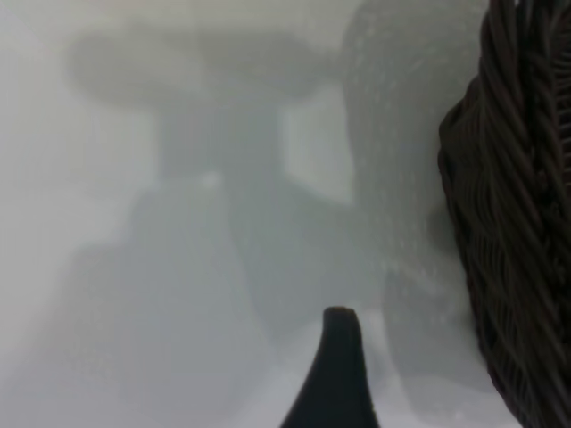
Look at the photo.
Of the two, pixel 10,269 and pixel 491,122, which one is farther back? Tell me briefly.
Probably pixel 10,269.
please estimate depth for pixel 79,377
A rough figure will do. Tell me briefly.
Roughly 22 cm from the viewpoint.
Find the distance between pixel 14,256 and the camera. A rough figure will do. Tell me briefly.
About 21 cm from the camera.
